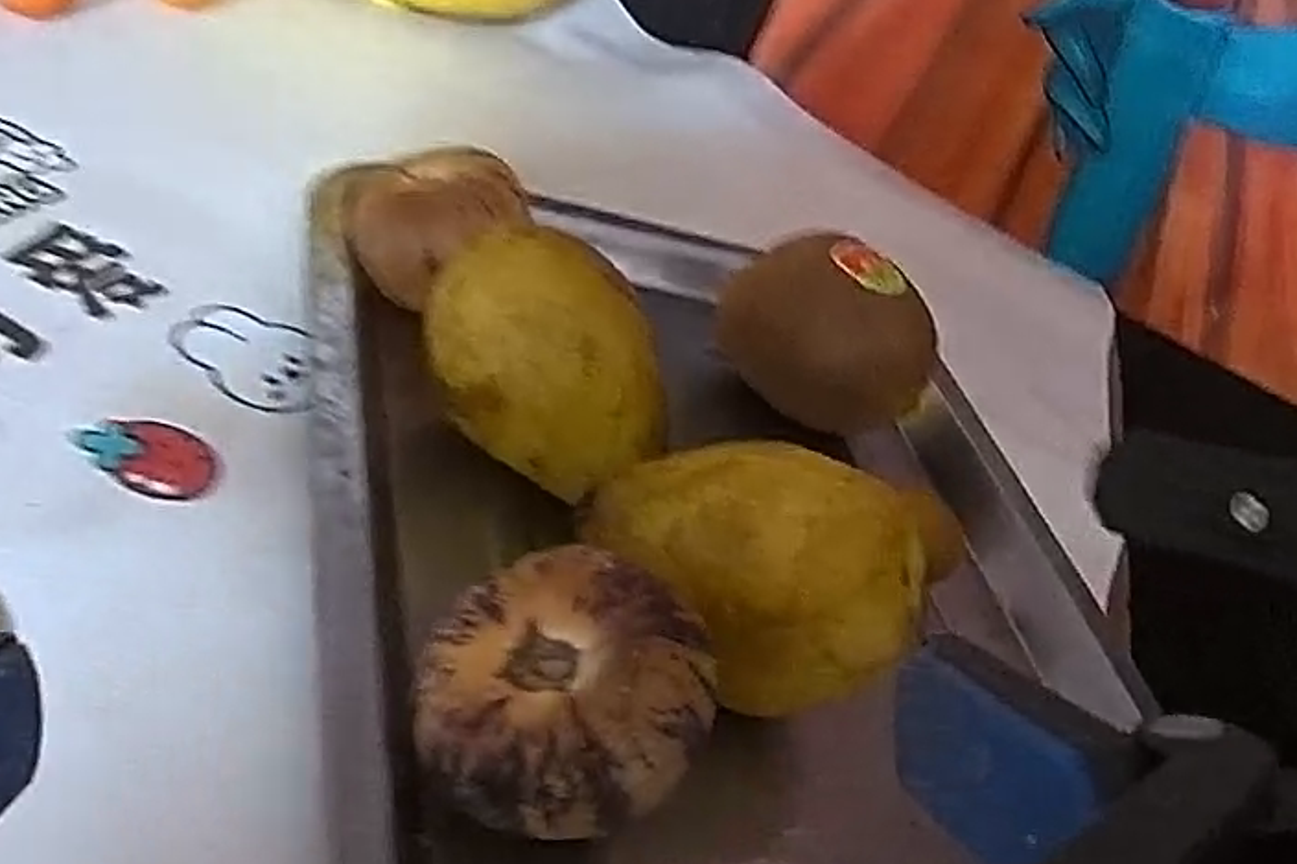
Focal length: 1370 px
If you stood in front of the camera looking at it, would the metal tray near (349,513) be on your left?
No.
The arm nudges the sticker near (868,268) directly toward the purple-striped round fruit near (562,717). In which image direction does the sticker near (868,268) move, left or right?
Left.
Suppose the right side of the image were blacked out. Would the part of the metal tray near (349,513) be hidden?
No.
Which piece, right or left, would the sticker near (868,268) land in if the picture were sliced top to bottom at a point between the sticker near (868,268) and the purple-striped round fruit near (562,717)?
Right.
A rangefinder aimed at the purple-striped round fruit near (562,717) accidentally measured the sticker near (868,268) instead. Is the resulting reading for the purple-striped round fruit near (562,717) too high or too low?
Too high.
